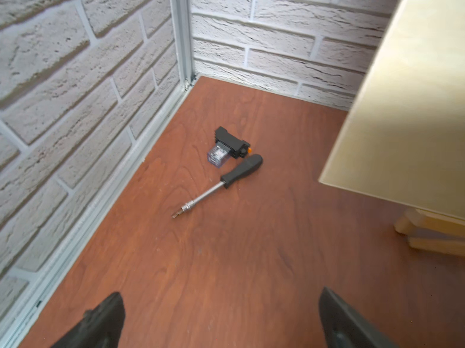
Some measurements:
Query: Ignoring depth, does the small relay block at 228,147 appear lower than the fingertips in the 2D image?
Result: no
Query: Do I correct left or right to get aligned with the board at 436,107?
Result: right
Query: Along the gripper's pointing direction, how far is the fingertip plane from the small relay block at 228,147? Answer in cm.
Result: ~30.0 cm
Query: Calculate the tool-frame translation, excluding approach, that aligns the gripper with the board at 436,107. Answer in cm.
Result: 22.4 cm right, then 5.9 cm up
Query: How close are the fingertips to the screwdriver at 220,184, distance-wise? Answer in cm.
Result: ~25.0 cm
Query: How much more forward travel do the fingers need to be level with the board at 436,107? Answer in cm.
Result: ~15.7 cm
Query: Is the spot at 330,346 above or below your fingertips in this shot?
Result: below
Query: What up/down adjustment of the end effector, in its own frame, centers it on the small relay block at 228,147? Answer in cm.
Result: 2.8 cm down
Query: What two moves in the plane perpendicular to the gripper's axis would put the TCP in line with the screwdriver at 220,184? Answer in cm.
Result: 0.5 cm left, then 7.1 cm down
